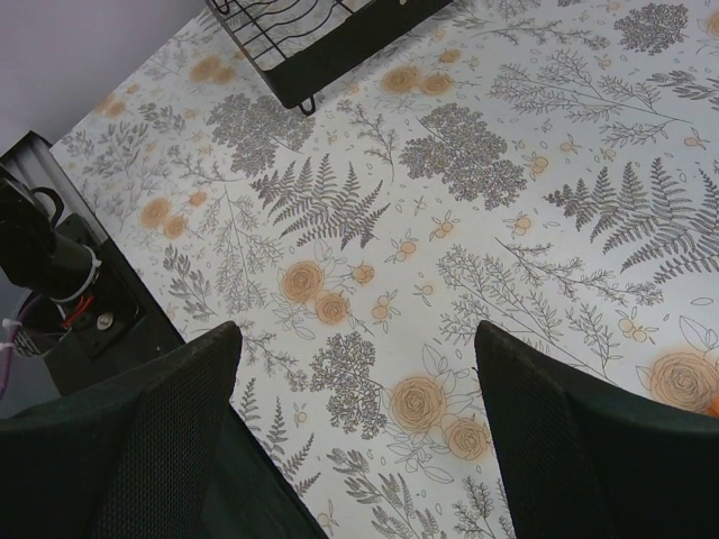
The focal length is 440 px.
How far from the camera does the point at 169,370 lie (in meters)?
0.099

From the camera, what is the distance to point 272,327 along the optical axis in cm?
38.1

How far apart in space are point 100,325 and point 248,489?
0.231 m

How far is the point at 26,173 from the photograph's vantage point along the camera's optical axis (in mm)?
607

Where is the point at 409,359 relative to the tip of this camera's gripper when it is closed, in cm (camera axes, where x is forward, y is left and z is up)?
(18.4, -3.9, -4.5)

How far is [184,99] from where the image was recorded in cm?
55.9

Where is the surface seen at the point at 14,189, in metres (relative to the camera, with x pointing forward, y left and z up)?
(0.366, 0.290, 0.072)

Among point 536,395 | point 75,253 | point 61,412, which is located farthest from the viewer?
point 75,253

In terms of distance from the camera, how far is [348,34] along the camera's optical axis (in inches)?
16.51

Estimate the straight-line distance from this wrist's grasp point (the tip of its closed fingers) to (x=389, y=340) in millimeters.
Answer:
199

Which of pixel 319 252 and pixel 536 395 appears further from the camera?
pixel 319 252

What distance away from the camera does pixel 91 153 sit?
576mm

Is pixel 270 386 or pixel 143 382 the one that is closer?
pixel 143 382

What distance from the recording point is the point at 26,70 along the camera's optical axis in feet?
1.913

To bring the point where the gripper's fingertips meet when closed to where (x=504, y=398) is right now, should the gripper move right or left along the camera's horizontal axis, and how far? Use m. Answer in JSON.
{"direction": "right", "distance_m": 0.040}

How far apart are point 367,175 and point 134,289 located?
26.7cm

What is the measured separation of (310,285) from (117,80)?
518mm

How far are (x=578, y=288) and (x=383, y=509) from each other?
20.6 centimetres

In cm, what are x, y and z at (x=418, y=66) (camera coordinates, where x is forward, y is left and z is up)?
(45.6, -6.1, 21.6)

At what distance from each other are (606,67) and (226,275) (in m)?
0.392

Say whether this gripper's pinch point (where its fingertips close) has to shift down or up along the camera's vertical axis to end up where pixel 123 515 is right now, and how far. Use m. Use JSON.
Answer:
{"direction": "down", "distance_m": 0.023}

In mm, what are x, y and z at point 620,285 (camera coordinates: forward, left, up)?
(308, -184, -8)

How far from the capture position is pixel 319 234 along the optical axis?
0.406 metres

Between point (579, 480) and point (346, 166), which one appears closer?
point (579, 480)

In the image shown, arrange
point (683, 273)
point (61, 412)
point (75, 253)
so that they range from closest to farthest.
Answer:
1. point (61, 412)
2. point (683, 273)
3. point (75, 253)

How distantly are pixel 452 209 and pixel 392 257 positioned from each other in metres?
0.065

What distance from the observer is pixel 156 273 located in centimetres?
45.0
